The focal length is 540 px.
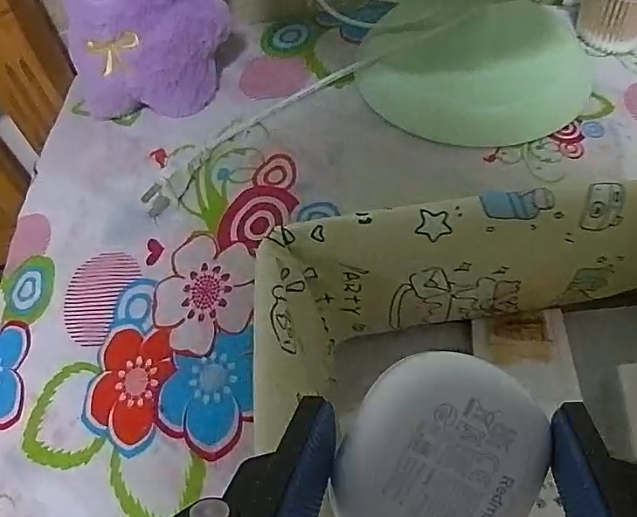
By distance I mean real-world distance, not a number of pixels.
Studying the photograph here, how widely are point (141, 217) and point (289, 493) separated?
0.295m

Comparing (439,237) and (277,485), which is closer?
(277,485)

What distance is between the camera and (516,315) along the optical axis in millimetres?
240

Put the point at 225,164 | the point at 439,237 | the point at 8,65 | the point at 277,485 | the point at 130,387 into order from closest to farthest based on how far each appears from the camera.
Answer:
the point at 277,485
the point at 439,237
the point at 130,387
the point at 225,164
the point at 8,65

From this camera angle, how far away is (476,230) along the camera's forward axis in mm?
191

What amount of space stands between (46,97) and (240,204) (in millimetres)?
262

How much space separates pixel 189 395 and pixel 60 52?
355 millimetres

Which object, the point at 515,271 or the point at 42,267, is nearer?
the point at 515,271

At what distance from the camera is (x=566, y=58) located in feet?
1.105

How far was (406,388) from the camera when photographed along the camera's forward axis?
10.8 cm

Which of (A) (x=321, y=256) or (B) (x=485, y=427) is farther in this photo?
(A) (x=321, y=256)

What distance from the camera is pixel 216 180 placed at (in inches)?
13.88

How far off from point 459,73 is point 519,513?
30.0 centimetres

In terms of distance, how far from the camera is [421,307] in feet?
0.754

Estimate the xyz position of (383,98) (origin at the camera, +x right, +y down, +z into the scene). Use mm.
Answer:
(41, -110, 355)

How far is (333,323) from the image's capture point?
0.796 feet

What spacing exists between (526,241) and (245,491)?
6.01 inches

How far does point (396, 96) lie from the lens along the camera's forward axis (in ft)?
1.144

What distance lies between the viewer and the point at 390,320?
9.51 inches

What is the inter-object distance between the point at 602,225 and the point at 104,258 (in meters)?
0.294

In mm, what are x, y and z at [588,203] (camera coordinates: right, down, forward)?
(100, -21, 181)

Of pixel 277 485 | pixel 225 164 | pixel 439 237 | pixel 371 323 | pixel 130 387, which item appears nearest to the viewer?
pixel 277 485

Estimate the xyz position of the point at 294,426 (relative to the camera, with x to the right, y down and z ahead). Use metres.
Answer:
(-0.006, 0.033, 0.105)
